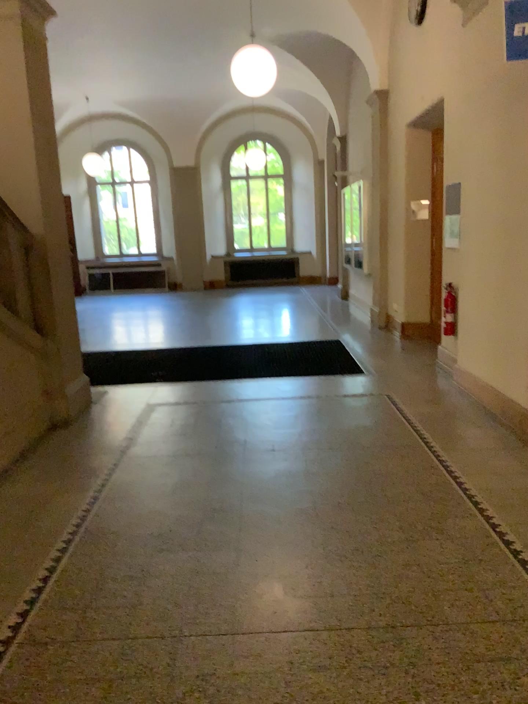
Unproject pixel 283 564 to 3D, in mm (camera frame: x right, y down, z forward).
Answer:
(91, 975, 2604)

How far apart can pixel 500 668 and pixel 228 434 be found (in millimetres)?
2605

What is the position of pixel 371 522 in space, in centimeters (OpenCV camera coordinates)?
(54, 89, 292)

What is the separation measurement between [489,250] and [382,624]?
121 inches

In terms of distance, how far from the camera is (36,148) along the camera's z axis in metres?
4.40

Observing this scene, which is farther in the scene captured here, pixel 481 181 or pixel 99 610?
pixel 481 181

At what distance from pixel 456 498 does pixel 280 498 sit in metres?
0.95

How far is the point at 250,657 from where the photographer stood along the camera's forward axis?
2.05 metres

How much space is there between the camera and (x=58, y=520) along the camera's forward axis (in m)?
3.09

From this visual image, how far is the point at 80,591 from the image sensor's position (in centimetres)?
246

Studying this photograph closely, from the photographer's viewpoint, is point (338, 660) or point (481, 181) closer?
point (338, 660)

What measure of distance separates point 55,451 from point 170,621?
2198 millimetres

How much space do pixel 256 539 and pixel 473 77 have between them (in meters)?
3.90

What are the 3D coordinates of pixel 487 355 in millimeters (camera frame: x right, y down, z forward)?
(1715, 80, 4492)

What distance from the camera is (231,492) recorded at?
11.0ft

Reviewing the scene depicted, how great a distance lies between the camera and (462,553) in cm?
262

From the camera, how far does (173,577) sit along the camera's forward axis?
2531mm

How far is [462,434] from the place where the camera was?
4051mm

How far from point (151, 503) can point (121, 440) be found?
113 cm

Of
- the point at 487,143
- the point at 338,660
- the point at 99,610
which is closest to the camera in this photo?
the point at 338,660

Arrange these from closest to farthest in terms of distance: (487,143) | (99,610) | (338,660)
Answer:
(338,660)
(99,610)
(487,143)

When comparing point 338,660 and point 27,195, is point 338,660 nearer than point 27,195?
Yes

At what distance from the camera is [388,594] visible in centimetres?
236
